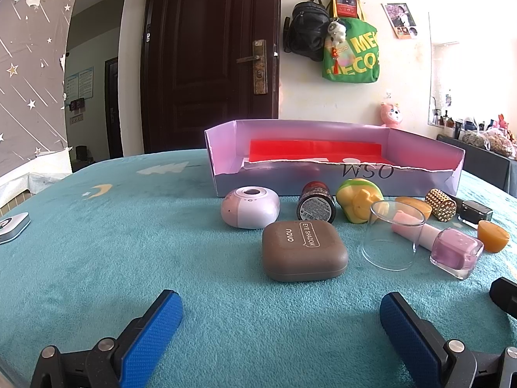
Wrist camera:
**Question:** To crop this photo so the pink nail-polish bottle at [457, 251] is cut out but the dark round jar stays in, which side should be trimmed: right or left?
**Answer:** right

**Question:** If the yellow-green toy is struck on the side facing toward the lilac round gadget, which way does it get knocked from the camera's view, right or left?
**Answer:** right

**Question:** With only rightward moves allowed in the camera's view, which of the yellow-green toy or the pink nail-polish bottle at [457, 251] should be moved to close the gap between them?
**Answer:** the yellow-green toy

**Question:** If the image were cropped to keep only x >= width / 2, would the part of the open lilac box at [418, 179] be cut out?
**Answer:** no

